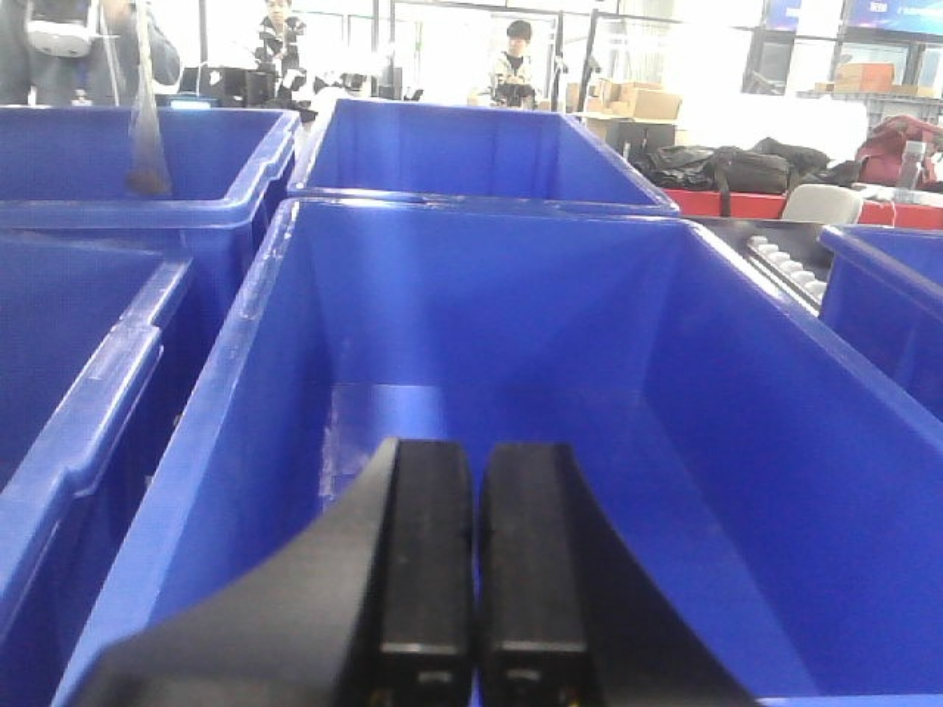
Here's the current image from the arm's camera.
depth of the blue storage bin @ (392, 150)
102.5 cm
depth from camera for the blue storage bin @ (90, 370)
33.8 cm
